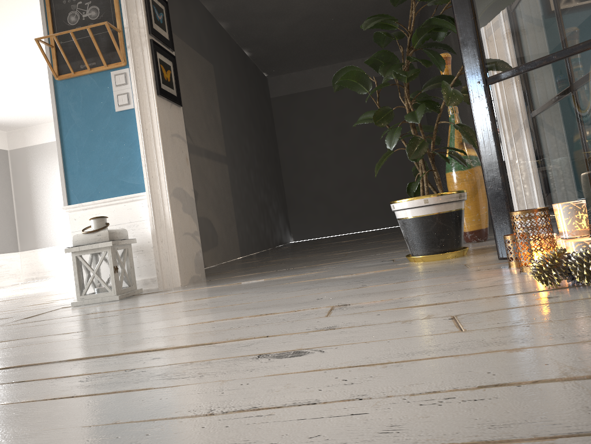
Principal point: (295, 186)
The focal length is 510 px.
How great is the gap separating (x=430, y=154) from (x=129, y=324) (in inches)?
59.4

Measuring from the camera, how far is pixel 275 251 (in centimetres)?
602

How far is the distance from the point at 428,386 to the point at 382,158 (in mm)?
1910

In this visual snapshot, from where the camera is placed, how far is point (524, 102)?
5.77 ft

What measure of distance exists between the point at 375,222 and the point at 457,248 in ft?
21.4

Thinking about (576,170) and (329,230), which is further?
(329,230)

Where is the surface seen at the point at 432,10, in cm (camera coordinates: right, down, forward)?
(164, -211, 609)

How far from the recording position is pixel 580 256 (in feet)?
3.87

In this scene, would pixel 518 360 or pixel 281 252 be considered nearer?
pixel 518 360

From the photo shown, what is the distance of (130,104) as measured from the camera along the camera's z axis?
318 centimetres

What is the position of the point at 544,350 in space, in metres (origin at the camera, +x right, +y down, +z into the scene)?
(0.38, 0.25, 0.78)

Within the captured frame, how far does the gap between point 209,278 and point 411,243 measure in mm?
1504

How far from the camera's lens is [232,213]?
5.81 meters

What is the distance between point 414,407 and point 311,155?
848 cm

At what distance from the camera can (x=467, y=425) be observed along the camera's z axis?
556 millimetres

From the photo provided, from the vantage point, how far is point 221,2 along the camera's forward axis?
6.03m

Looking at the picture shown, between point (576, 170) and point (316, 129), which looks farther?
point (316, 129)

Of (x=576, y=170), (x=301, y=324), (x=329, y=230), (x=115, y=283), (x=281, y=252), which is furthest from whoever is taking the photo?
(x=329, y=230)

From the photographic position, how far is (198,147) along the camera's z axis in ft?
16.5

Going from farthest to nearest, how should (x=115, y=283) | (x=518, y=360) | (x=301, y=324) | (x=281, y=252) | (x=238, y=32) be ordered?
(x=238, y=32) > (x=281, y=252) > (x=115, y=283) > (x=301, y=324) > (x=518, y=360)

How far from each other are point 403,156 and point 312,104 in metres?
1.84

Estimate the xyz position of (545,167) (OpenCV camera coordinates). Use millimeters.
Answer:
(840, -66, 1715)

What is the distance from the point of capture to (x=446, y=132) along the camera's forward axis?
6653mm
